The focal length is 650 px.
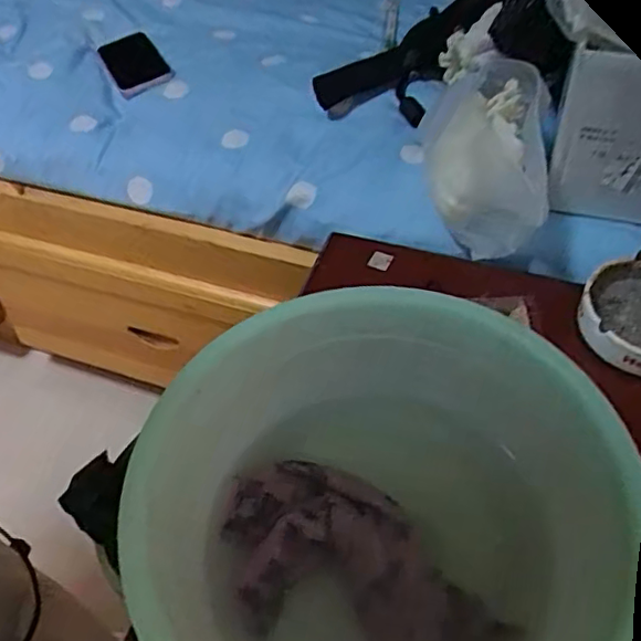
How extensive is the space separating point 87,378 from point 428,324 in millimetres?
800

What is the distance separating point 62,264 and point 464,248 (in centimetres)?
53.3

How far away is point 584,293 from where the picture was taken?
48.7 centimetres

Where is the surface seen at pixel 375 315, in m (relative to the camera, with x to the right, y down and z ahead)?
(0.034, -0.003, 0.400)

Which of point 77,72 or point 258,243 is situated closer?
point 258,243

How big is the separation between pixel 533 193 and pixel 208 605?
392 millimetres

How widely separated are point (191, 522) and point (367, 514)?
105mm

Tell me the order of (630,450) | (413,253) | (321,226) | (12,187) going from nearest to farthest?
(630,450)
(413,253)
(321,226)
(12,187)

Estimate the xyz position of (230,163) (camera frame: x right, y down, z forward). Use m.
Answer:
(-0.099, -0.174, 0.715)

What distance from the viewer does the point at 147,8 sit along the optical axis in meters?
0.907

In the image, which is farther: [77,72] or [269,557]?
[77,72]

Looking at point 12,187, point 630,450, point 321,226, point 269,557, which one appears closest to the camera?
point 630,450

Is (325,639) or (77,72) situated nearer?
(325,639)

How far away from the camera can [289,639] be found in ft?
1.176

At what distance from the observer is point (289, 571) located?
1.243 ft

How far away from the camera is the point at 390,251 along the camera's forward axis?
22.34 inches

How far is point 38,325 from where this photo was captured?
3.150 feet

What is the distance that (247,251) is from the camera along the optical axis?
72.2 centimetres

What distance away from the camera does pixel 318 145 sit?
0.712 metres

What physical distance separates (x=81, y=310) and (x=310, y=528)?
0.611m

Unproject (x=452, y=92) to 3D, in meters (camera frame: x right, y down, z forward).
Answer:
(0.131, -0.227, 0.643)

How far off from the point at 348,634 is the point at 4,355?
894 mm

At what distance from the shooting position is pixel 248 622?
0.363 meters
